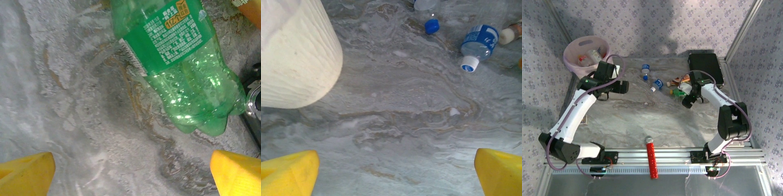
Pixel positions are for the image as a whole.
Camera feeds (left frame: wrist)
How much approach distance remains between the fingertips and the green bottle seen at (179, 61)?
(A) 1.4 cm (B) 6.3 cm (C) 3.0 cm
(C) 3.0 cm
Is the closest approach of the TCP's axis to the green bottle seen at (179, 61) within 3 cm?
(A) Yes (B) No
(B) No
